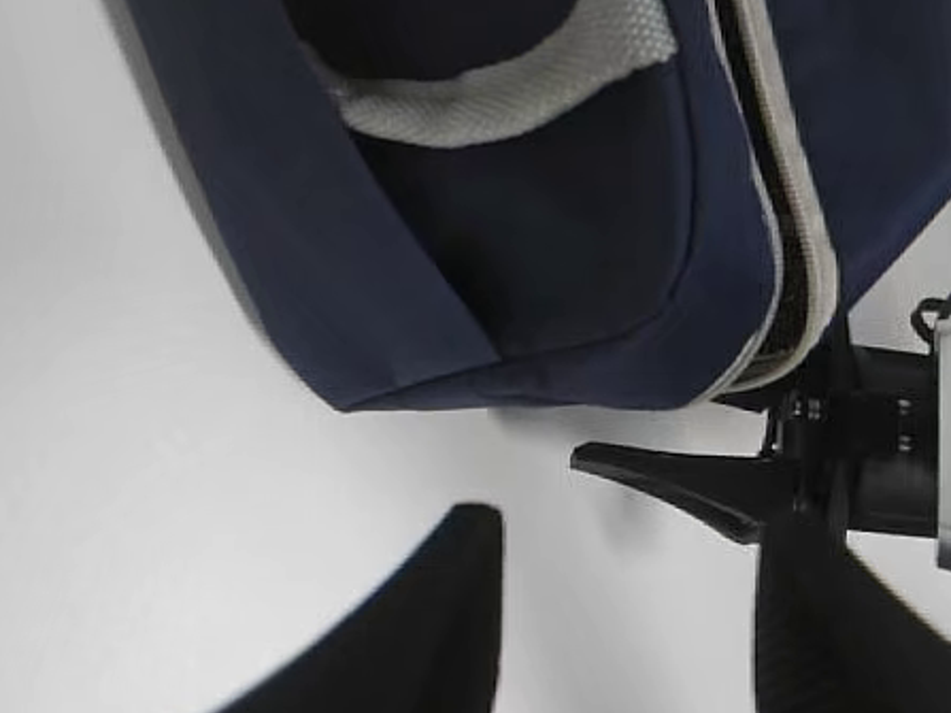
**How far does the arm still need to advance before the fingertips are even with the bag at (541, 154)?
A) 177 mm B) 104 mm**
B

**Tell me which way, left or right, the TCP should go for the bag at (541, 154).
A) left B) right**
A

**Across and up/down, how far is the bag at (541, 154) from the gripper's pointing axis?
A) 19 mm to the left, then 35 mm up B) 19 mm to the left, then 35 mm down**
A

